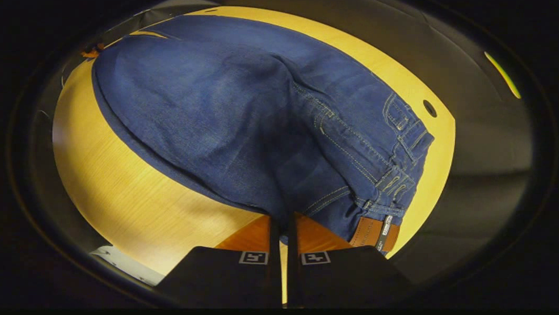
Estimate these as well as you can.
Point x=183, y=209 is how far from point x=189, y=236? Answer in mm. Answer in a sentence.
The Euclidean distance from point x=189, y=236 to point x=183, y=209 measures 34 mm.

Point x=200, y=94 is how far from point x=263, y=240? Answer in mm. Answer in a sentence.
The Euclidean distance from point x=263, y=240 to point x=200, y=94 measures 139 mm.

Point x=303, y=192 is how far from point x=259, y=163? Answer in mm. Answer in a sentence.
The Euclidean distance from point x=259, y=163 to point x=303, y=192 measures 49 mm.

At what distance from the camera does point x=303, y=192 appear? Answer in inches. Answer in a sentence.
From the viewpoint of this photo, point x=303, y=192 is 5.5 in away.

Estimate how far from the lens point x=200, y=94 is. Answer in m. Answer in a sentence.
The depth of point x=200, y=94 is 0.115 m.

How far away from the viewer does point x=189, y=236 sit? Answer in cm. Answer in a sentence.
From where the picture was taken, point x=189, y=236 is about 11.8 cm away.

